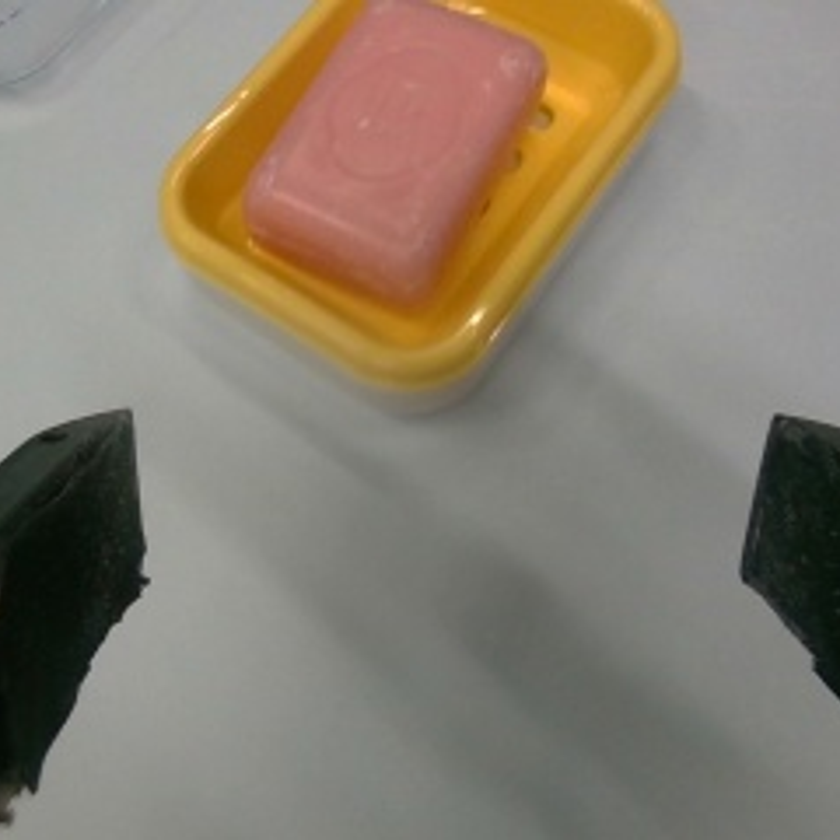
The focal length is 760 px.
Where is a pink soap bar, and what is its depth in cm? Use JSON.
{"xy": [379, 166], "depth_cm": 18.3}
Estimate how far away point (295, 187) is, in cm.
18.3
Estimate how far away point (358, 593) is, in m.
0.193
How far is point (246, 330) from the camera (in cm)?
21.8
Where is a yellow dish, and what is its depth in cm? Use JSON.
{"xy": [411, 351], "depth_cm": 17.2}
